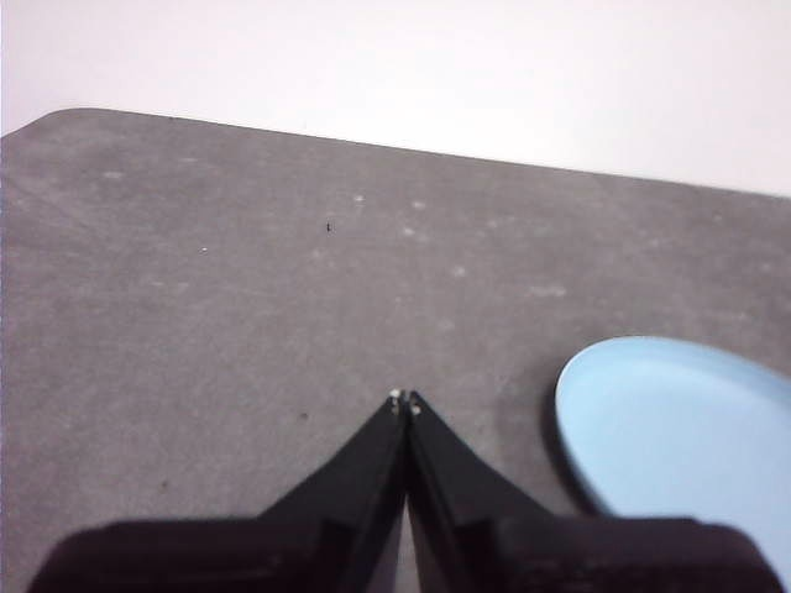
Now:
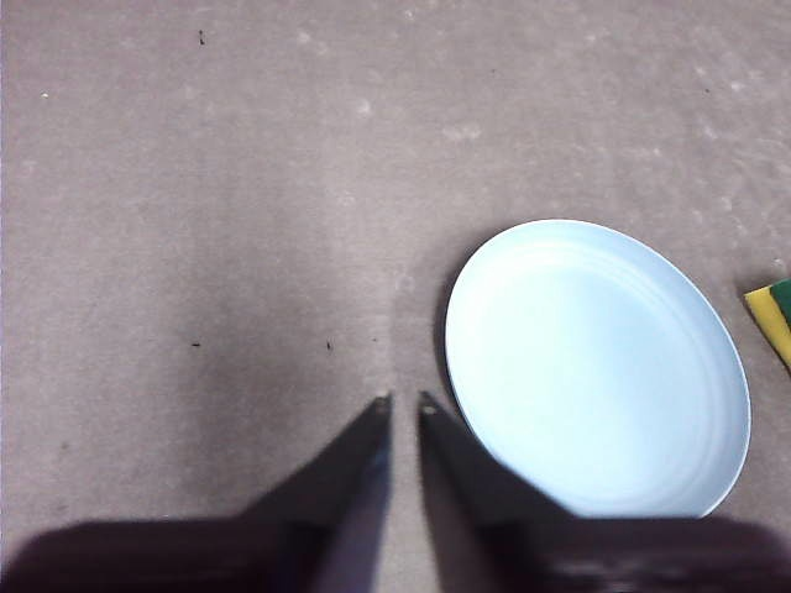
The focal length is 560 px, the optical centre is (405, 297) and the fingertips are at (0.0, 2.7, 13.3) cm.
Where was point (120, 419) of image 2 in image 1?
[222, 468]
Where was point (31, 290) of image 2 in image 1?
[163, 363]
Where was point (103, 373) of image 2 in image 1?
[213, 430]
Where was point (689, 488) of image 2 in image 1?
out of view
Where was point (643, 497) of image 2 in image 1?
out of view
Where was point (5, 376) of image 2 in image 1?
[123, 421]
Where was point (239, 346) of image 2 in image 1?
[344, 421]
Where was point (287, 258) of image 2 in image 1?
[392, 360]
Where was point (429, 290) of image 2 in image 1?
[532, 396]
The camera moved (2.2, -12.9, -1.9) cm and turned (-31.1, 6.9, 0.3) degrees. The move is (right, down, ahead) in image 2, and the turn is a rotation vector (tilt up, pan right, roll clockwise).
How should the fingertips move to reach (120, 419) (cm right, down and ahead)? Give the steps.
Match in image 1: (222, 468)
Lens distortion: small
Corrected for the turn = (222, 468) rotated by (31.1, -6.9, -0.3) degrees = (146, 158)
Shift in y = 158 − 419 = -261 px
Pixels from centre = 158 − 297 = -139 px
Depth = (focal length × move down − pixels from centre × move ahead) / shift = (560 × (-12.9) − (-139) × (-1.9)) / (-261) = (-7224 − 264.1) / (-261) = -7488.1 / (-261) = 28.7 cm
Right of the camera = (x − centre x) × depth / focal length = (120 − 405) × 28.7 / 560 = -14.6 cm
Down from the camera = (y − centre y) × depth / focal length = (419 − 297) × 28.7 / 560 = 6.3 cm
From the fingertips = (right, down, depth) − fingertips = (-14.6, 6.3, 28.7) − (0.0, 2.7, 13.3) = (-14.6, 3.6, 15.4) cm
If I closed now, would that point be between the fingertips? no
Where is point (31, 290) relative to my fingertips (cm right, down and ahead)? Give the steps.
Match in image 1: (163, 363)
Lens distortion: small
Corrected for the turn = (163, 363) rotated by (31.1, -6.9, -0.3) degrees = (49, 38)
Shift in y = 38 − 290 = -252 px
Pixels from centre = 38 − 297 = -259 px
Depth = (focal length × move down − pixels from centre × move ahead) / shift = (560 × (-12.9) − (-259) × (-1.9)) / (-252) = (-7224 − 492.1) / (-252) = -7716.1 / (-252) = 30.6 cm
Right of the camera = (x − centre x) × depth / focal length = (31 − 405) × 30.6 / 560 = -20.4 cm
Down from the camera = (y − centre y) × depth / focal length = (290 − 297) × 30.6 / 560 = -0.4 cm
From the fingertips = (right, down, depth) − fingertips = (-20.4, -0.4, 30.6) − (0.0, 2.7, 13.3) = (-20.4, -3.1, 17.3) cm
If I closed now, would that point be between the fingertips? no
